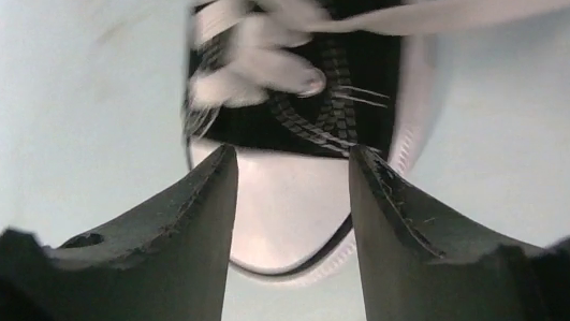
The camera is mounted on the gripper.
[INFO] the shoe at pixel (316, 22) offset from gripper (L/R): 9 mm right
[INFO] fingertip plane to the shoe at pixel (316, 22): 45 mm
